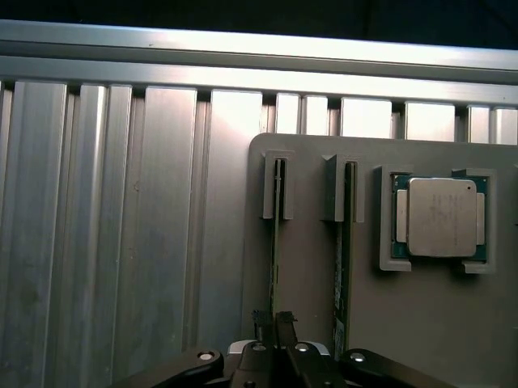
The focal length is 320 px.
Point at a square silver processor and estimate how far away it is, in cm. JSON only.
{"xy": [441, 202], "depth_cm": 17.1}
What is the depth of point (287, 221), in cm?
18.4
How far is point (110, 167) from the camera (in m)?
0.191
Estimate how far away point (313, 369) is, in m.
0.083
